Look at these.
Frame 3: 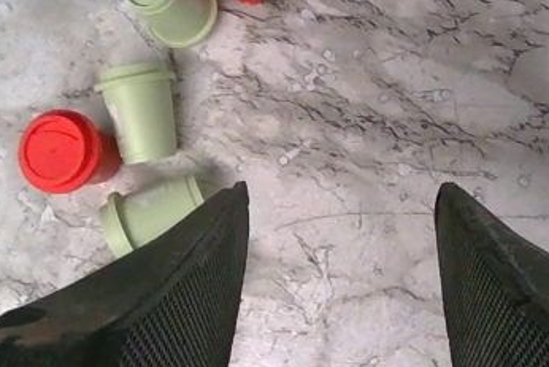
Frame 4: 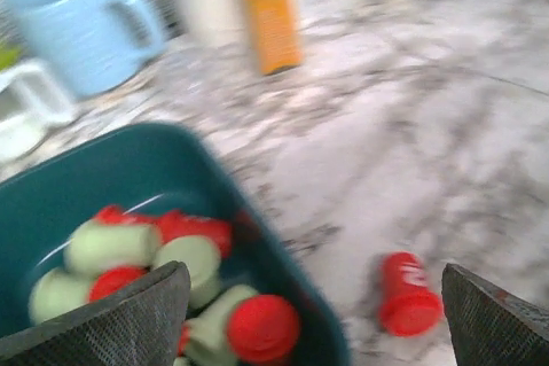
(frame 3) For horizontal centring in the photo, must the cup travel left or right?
right
